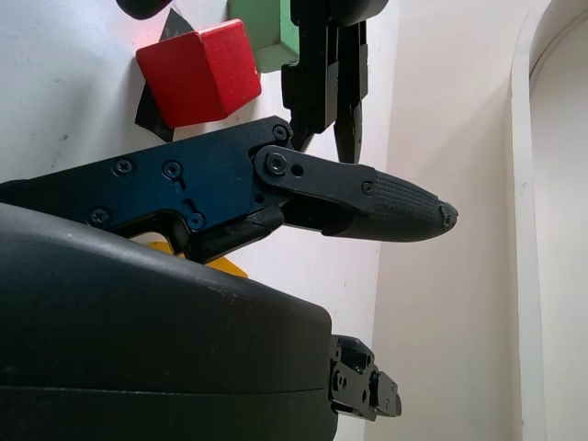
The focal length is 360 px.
Does the red block located at <200, 73> stretch wider than 0.03 m?
A) Yes
B) No
A

What depth would a depth sensor at the camera report for the red block located at <200, 73>?
A) 0.188 m
B) 0.100 m
A

How far back from the lens is the green block located at <272, 34>?
A) 0.249 m
B) 0.122 m
A

